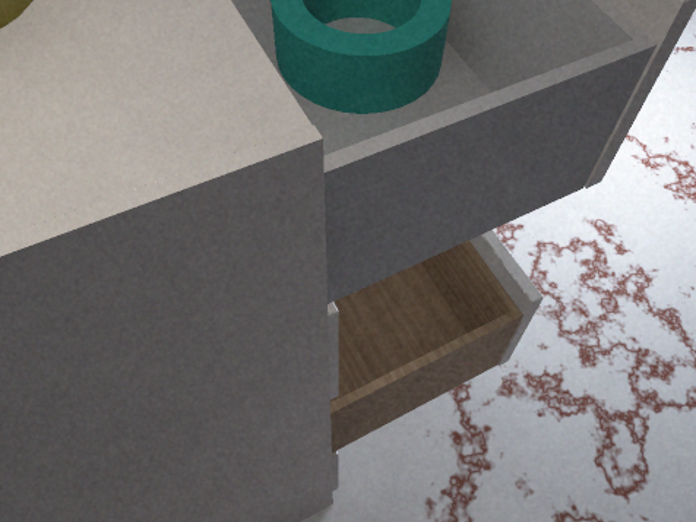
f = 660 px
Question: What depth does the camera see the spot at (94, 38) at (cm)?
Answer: 24.7 cm

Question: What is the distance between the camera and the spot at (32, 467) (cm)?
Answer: 31.3 cm

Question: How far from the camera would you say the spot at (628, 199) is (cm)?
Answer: 95.5 cm

